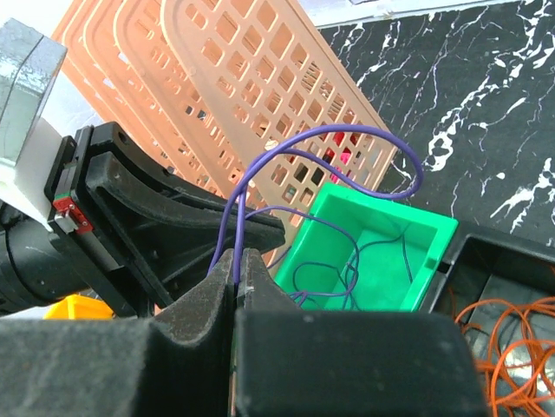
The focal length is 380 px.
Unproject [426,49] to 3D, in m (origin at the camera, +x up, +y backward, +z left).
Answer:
(0.183, -0.442, -0.171)

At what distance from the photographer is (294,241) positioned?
33.8 centimetres

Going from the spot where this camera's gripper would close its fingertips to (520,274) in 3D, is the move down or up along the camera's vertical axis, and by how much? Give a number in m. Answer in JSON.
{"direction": "down", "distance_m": 0.026}

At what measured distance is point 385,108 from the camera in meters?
0.442

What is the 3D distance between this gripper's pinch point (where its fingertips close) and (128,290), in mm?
84

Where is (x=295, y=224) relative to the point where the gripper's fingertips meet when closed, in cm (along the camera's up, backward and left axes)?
(0.5, -19.1, -3.0)

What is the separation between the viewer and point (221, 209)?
220 millimetres

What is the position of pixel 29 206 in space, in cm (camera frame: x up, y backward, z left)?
(0.1, -14.7, 10.1)

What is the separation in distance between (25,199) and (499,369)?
0.985ft

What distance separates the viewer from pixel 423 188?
0.371 metres

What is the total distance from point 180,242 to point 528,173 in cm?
29.0

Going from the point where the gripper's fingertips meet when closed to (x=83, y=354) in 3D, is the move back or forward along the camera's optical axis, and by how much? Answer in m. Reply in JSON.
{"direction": "back", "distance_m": 0.118}

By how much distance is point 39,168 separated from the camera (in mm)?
157

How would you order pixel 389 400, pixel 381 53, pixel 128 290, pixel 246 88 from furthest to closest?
pixel 381 53 > pixel 246 88 > pixel 128 290 > pixel 389 400

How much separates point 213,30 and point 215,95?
0.039m

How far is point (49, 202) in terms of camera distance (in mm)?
159

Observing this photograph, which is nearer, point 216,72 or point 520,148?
point 216,72

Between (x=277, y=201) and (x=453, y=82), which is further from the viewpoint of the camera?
(x=453, y=82)

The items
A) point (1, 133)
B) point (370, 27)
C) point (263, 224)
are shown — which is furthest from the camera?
point (370, 27)

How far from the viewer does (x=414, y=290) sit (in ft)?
0.842

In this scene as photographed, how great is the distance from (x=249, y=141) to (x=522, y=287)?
22.8cm

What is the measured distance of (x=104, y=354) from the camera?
31mm

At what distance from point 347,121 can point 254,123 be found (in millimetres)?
107

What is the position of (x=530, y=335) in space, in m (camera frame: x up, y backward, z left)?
(-0.089, -0.268, -0.177)

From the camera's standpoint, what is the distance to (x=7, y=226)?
7.24 inches

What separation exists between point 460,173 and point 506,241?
13.5 cm
